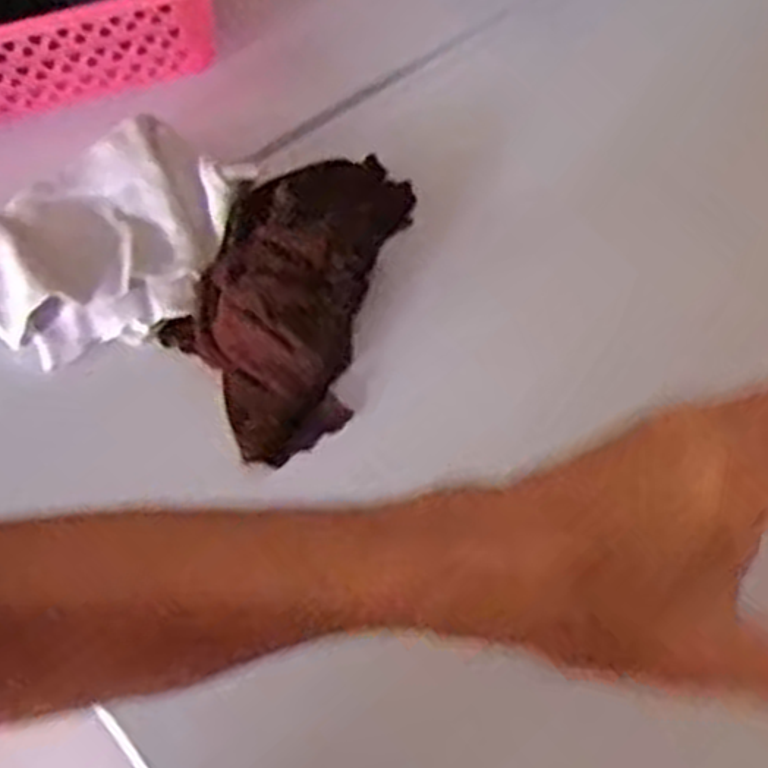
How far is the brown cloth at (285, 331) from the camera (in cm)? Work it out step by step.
Edges: (407, 180), (241, 459)
True size ~ 15.6 cm
Size in pixels = sqrt((407 - 241)**2 + (459 - 180)**2) = 325 px
Focal length ~ 1180 px
Distance from the camera = focal length * true size / size in pixels = 1180 * 15.6 / 325 = 56.6 cm
